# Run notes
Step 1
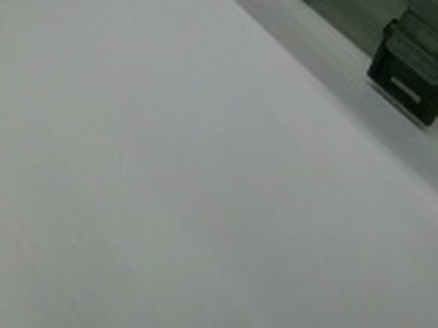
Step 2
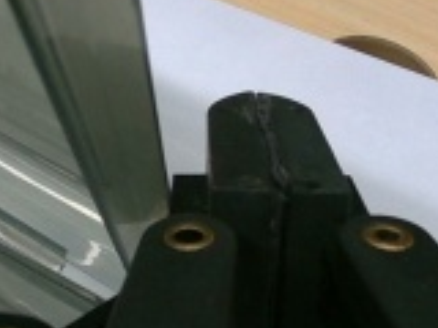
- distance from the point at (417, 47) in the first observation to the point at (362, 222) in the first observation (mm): 54
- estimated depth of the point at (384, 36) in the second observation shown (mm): 243
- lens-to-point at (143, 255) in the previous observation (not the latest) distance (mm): 161
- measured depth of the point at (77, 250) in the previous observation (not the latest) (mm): 161
